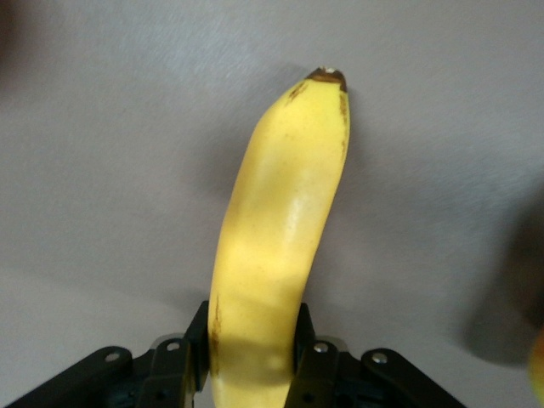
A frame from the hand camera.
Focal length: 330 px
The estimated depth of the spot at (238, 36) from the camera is 13.5 cm.
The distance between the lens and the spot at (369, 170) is 14.5 cm.
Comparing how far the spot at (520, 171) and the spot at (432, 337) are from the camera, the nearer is the spot at (520, 171).
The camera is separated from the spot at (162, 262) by 16.4 cm.
